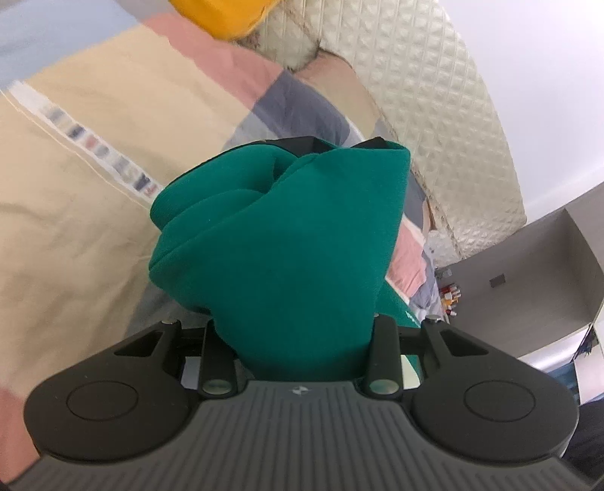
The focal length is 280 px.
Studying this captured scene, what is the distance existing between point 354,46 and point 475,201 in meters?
0.661

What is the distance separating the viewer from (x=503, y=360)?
2.36 inches

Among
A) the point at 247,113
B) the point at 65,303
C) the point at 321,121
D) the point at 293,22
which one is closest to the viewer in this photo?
the point at 65,303

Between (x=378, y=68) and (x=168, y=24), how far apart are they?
52.6 cm

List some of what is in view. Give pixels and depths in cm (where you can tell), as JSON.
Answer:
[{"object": "green garment", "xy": [279, 241]}, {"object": "patchwork bedspread", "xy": [76, 196], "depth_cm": 15.9}, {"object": "orange cloth", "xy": [223, 14], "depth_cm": 41.5}]

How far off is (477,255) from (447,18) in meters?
0.953

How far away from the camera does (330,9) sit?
0.530m

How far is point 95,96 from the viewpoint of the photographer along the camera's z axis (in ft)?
0.636

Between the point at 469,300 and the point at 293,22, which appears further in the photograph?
the point at 469,300

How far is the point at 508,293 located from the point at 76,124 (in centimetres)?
168.1

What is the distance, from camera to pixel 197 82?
317 mm

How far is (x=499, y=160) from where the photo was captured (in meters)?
0.764

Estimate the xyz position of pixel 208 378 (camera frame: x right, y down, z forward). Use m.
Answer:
(-0.024, 0.036, 0.063)

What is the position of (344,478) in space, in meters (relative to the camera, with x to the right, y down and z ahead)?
(0.007, 0.042, 0.035)

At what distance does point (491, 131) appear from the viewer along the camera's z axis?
0.706 metres

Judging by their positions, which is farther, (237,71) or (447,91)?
(447,91)

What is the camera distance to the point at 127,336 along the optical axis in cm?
15.6

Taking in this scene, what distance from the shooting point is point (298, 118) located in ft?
1.409
